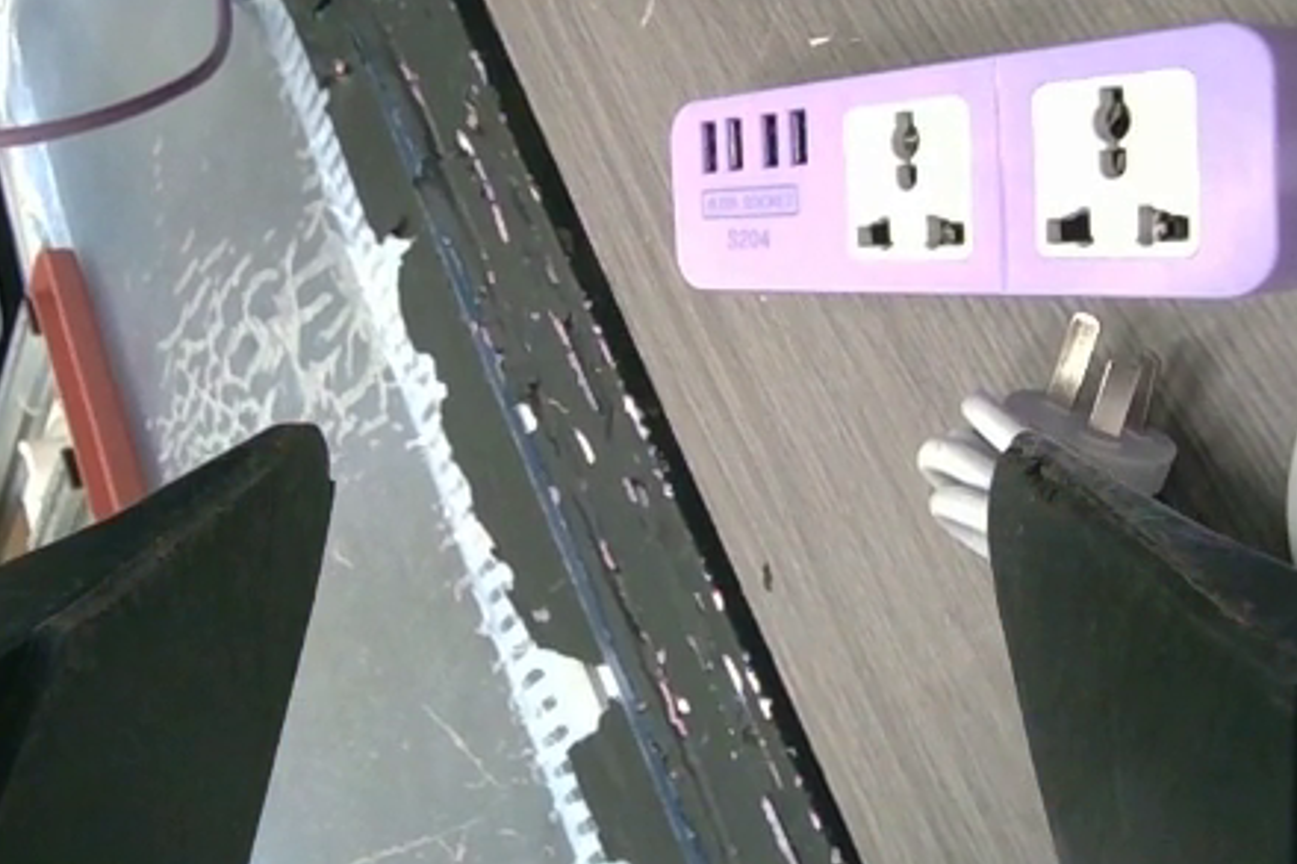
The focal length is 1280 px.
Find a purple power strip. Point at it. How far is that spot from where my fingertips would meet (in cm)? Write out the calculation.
Where the fingertips would meet: at (648, 460), depth ≈ 14.9 cm
Purple power strip: at (1092, 169), depth ≈ 24.0 cm
Ahead = object depth − fingertip depth = 24.0 − 14.9 = 9.1 cm
Right of the fingertips ≈ 8.2 cm
Down from the fingertips ≈ -4.4 cm
Straight-line distance = √(ahead² + right² + down²) = √(9.1² + 8.2² + (-4.4)²) = 13.0 cm
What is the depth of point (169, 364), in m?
0.718
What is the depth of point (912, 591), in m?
0.322
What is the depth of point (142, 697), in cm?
10.0
